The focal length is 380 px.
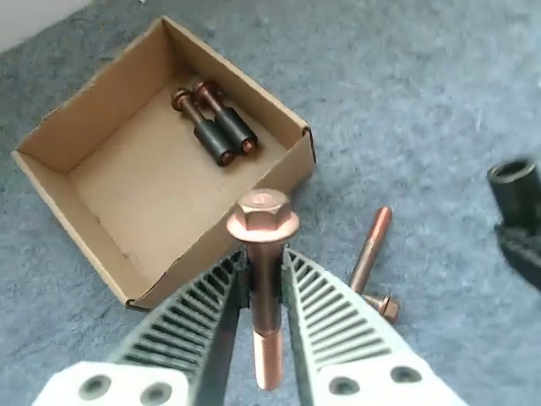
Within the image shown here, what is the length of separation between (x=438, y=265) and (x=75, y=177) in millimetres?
278

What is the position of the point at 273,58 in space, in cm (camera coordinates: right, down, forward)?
(0.2, -12.0, 32.0)

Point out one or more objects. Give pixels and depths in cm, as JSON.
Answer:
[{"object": "copper bolt", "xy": [264, 216], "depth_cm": 10.2}]

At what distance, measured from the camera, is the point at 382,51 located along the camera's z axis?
0.303 metres

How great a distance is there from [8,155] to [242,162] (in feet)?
0.701

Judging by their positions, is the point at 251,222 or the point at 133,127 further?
the point at 133,127

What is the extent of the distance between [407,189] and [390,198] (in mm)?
13

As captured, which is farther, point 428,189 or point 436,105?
point 436,105

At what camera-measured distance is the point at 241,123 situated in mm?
284

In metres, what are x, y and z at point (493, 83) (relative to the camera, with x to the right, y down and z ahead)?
(0.161, -0.086, 0.277)

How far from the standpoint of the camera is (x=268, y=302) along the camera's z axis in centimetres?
12.0

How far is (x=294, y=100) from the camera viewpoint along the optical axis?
0.303 meters

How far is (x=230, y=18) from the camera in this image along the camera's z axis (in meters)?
0.344

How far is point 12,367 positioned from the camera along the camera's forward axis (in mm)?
263

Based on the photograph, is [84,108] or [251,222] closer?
[251,222]

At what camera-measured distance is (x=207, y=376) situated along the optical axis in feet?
0.275

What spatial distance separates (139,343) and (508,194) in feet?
0.483

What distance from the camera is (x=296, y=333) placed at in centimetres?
8.9
